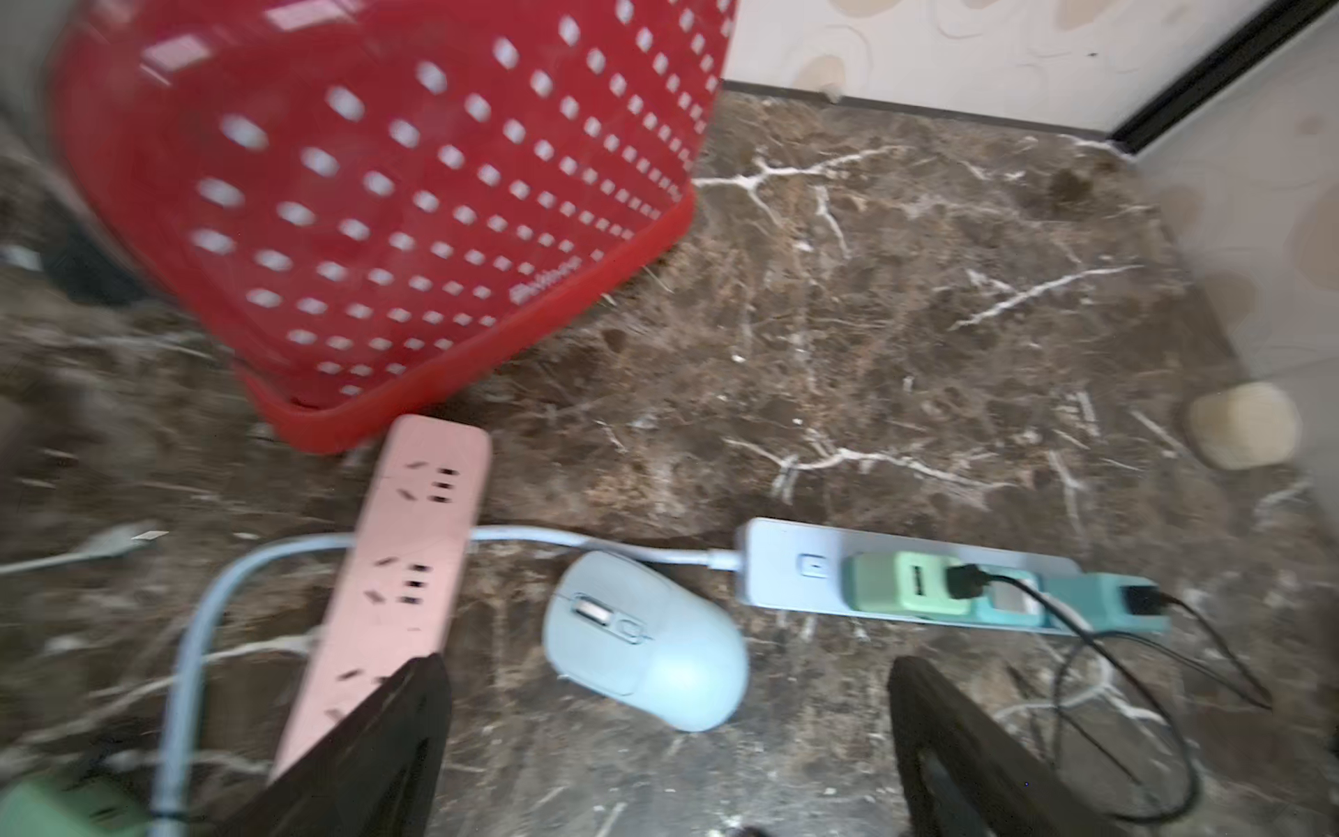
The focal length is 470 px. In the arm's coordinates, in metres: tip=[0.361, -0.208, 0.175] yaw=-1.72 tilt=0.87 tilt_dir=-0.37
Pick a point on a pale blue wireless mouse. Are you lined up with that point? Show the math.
Pale blue wireless mouse: pixel (639, 640)
Where the gripper would land if lowered straight down: (588, 645)
Gap right in the picture: about 0.023 m
Gap up in the picture: about 0.002 m
Picture right, in the arm's axes = (cos(yaw), sin(yaw)) = (cos(-1.72), sin(-1.72)) = (-0.149, -0.989)
Picture up, in the arm's axes = (-sin(yaw), cos(yaw)) = (0.989, -0.149)
Move = gap right * picture right + gap up * picture up = 0.023 * (-0.149, -0.989) + 0.002 * (0.989, -0.149) = (-0.001, -0.023) m
Target = tip + move = (0.361, -0.208) + (-0.001, -0.023) = (0.360, -0.231) m
Length of the move = sqrt((-0.001)^2 + (-0.023)^2) = 0.023 m
Lined up (within 0.02 m)? 0.023 >= 0.02, so no
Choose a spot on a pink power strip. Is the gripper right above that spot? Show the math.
Pink power strip: pixel (388, 614)
Where the gripper would land if lowered straight down: (588, 645)
Gap right in the picture: about -0.086 m
Gap up in the picture: about 0.013 m
Picture right, in the arm's axes = (cos(yaw), sin(yaw)) = (cos(-1.72), sin(-1.72)) = (-0.149, -0.989)
Picture up, in the arm's axes = (-sin(yaw), cos(yaw)) = (0.989, -0.149)
Move = gap right * picture right + gap up * picture up = -0.086 * (-0.149, -0.989) + 0.013 * (0.989, -0.149) = (0.026, 0.083) m
Target = tip + move = (0.361, -0.208) + (0.026, 0.083) = (0.387, -0.125) m
Length of the move = sqrt(0.026^2 + 0.083^2) = 0.087 m
Lined up (within 0.02 m)? 0.087 >= 0.02, so no
